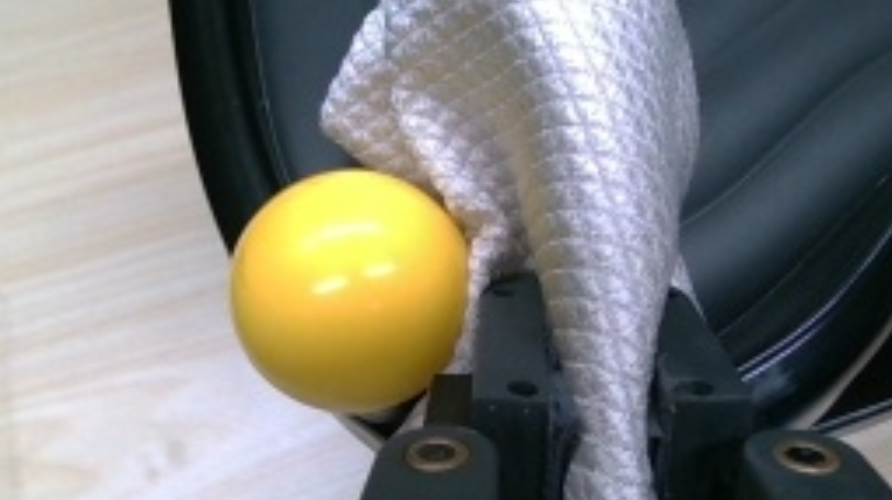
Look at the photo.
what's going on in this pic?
A black gripper holds a textured white cloth next to a shiny yellow ball, with a dark padded surface and a pale wood-look surface behind them.
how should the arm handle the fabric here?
Keep a firm grip on the bunched part and lift slowly so it doesn't snag or knock anything beside it.
How broad is the yellow ball @ (351, 288)? Reply in plain English.
About 35 millimeters.
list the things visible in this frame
Yellow ball, white cloth, black gripper, dark padded surface, light wood-look surface
